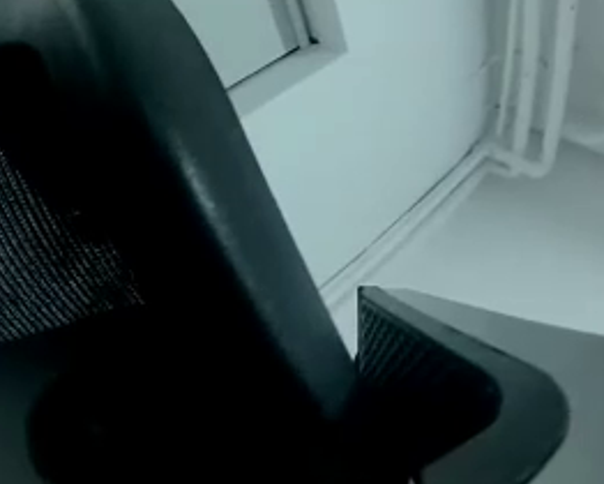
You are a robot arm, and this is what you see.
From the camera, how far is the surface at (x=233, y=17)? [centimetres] about 92.8cm
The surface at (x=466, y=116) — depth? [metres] about 1.760m
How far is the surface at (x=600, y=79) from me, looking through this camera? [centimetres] about 171.8cm
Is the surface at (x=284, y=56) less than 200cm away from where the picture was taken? yes
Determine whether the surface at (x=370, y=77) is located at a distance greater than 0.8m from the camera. yes
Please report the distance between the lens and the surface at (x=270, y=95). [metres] about 0.995m
